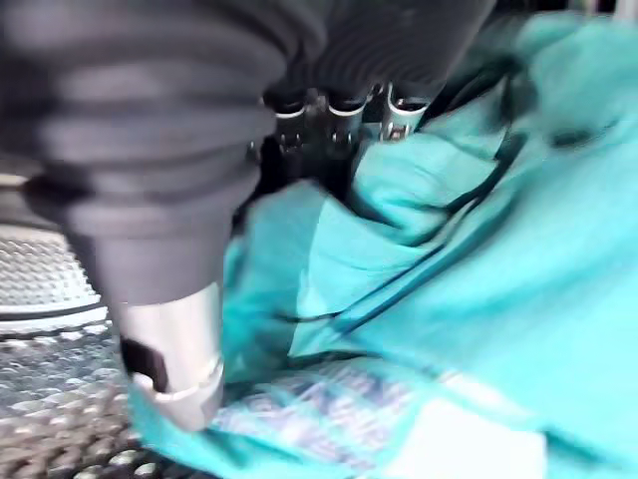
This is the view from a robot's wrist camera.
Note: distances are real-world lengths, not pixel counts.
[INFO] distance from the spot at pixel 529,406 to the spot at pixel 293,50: 5 inches.
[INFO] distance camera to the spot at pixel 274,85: 3 inches.
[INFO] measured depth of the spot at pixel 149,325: 3 inches.
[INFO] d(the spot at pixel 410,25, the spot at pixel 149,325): 3 inches.
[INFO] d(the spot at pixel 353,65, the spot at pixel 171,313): 3 inches.
